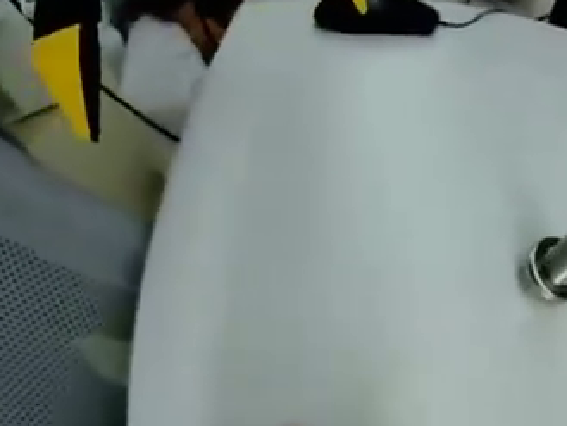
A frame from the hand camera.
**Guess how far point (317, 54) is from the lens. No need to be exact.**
29 centimeters

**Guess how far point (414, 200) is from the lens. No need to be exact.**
20 centimeters

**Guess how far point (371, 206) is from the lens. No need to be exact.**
20 centimeters

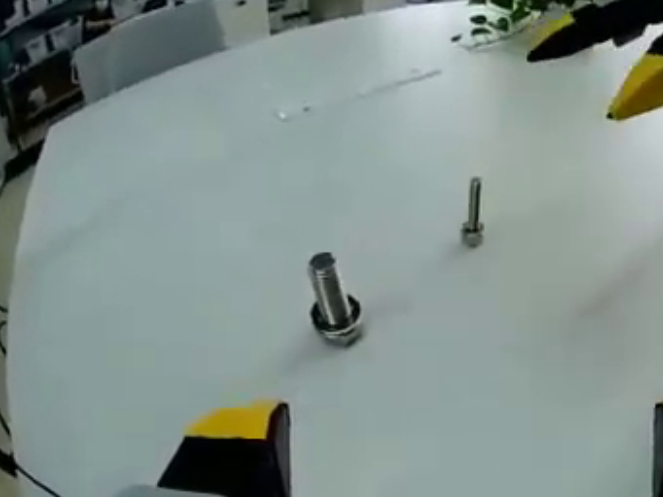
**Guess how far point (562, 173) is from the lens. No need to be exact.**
40 centimeters

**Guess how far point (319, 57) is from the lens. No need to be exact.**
82 centimeters

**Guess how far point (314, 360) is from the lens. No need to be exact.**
28 centimeters

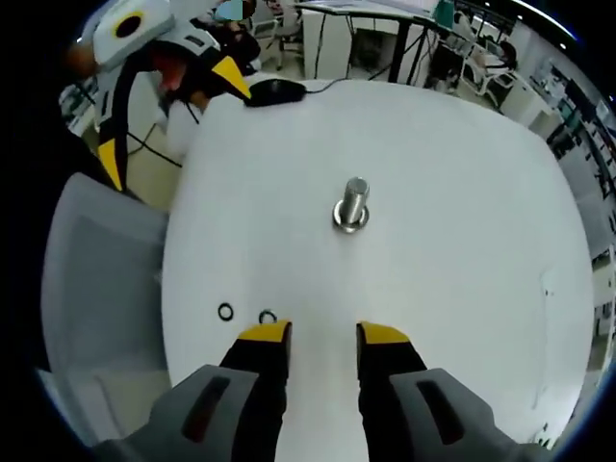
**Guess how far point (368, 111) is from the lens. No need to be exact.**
29 centimeters

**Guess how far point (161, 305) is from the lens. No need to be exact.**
19 centimeters

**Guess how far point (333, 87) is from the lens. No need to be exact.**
32 centimeters

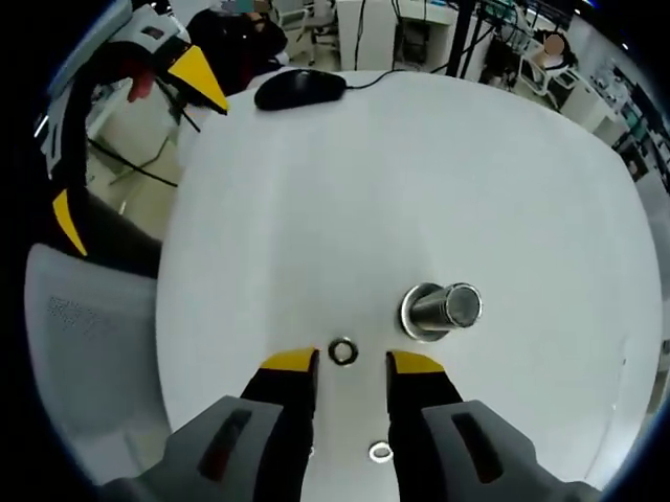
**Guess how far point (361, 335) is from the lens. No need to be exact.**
14 centimeters

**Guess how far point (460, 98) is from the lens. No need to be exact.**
21 centimeters

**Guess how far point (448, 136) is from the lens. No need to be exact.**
19 centimeters

